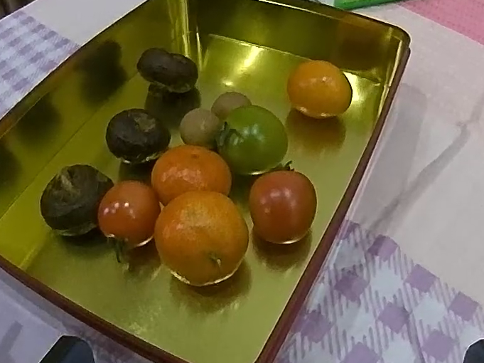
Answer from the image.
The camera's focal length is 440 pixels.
Query: Suppose the picture is mirrored top-to-bottom. Is the green tomato near column 253, row 139 then to the right or left of the dark fruit near column 71, row 197?
Result: right
Query: If a pointer moved straight across the picture from right to left, would it pass the green tomato near column 253, row 139 before the dark fruit near column 71, row 197?
Result: yes
